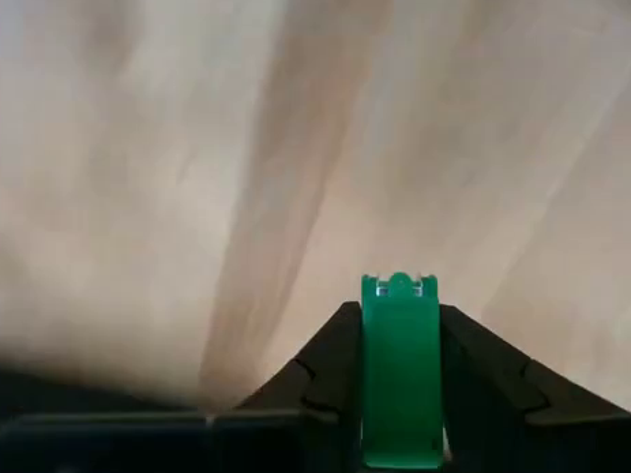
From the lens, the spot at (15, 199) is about seventeen centimetres away.
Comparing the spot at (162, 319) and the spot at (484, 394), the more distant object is the spot at (162, 319).
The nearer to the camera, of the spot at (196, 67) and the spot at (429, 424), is the spot at (429, 424).
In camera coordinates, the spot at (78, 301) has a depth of nineteen centimetres.
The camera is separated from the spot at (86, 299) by nineteen centimetres.
